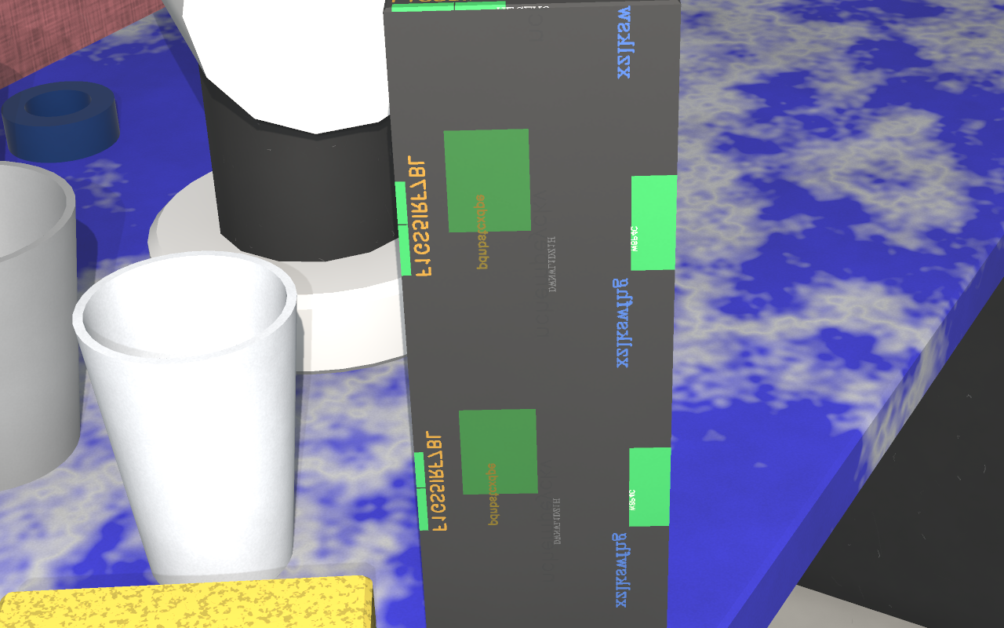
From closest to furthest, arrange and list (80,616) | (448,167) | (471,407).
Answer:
(448,167), (471,407), (80,616)

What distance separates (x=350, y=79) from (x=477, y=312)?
18.0 centimetres

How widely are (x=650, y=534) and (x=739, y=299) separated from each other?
0.723 feet

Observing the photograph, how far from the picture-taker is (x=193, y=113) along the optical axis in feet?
2.838

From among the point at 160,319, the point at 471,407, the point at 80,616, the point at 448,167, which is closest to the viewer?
the point at 448,167

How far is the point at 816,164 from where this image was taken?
793mm

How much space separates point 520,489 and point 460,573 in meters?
0.035

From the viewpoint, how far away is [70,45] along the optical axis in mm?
1240

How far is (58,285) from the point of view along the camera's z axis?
570 millimetres

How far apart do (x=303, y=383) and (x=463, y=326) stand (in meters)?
0.206

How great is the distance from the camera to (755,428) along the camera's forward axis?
0.613 meters

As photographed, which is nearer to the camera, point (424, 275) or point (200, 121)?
point (424, 275)

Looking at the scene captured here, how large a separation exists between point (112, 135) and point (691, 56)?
302 millimetres

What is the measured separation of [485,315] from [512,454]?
4.5 cm

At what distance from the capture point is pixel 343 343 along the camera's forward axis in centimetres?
64.3

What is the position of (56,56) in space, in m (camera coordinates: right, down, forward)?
(-0.319, -0.184, 1.230)

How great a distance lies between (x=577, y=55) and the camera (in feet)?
1.357

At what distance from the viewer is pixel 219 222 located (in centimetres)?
67.6

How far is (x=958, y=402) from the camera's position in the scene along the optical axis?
145.2 cm

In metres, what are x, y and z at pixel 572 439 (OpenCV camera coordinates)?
(0.019, 0.034, 0.471)

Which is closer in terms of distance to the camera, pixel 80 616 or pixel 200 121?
pixel 80 616

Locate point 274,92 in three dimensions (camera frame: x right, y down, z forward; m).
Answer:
(-0.079, -0.077, 0.597)
